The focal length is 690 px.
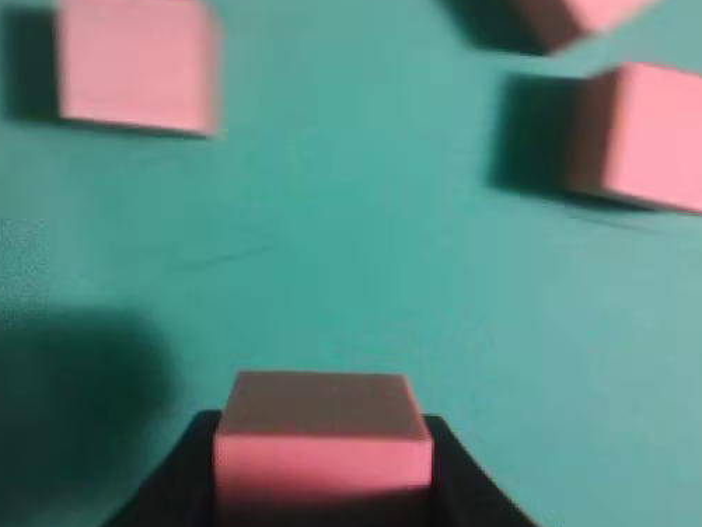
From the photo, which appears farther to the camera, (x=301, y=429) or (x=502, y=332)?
(x=502, y=332)

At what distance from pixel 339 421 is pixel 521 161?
0.389ft

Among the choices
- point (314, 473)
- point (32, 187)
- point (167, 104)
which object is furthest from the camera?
point (32, 187)

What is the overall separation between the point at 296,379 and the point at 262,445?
2.4 cm

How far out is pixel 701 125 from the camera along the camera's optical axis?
0.541 ft

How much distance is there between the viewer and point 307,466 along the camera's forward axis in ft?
0.309

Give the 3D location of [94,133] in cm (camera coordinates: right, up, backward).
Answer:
(-7.0, 3.6, -18.6)

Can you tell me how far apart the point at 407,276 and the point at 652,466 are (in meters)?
0.092

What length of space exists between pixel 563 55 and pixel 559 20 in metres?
0.024

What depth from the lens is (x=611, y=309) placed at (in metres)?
0.204

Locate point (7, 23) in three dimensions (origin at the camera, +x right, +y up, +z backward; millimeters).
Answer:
(-92, 65, -182)

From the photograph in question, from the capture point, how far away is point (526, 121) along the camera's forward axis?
7.62 inches

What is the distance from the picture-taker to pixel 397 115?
19.2 cm

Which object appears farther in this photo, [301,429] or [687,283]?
[687,283]

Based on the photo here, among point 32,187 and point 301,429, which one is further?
point 32,187

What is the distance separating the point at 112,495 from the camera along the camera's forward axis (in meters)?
0.198

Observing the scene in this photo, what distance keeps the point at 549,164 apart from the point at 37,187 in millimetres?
142

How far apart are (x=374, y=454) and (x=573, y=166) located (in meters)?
0.121

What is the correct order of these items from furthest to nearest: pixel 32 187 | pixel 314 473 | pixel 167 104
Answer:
pixel 32 187, pixel 167 104, pixel 314 473

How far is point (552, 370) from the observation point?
0.670 ft

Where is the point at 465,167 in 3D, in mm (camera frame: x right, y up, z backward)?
(32, 27, -195)

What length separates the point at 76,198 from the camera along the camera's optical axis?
188 millimetres

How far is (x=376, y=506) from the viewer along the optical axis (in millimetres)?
95
